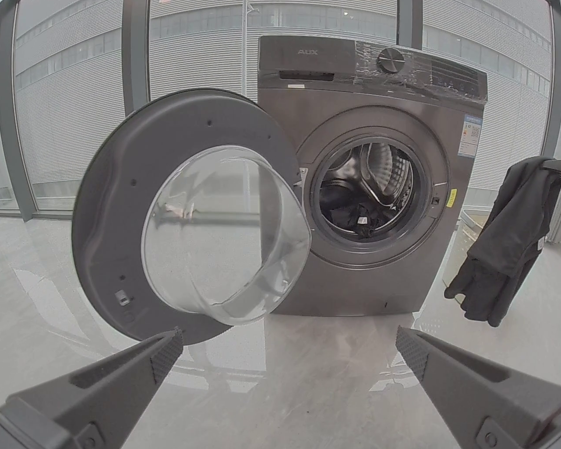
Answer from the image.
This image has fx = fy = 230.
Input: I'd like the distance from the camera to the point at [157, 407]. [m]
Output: Around 0.466 metres.
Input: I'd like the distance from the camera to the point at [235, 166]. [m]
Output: Around 0.337 metres.
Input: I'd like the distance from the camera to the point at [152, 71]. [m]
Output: Around 1.065 metres.
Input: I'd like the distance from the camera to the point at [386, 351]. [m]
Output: Around 0.639 metres.
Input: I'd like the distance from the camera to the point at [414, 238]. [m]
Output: Around 0.615 metres.
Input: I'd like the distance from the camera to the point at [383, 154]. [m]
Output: Around 0.798 metres.
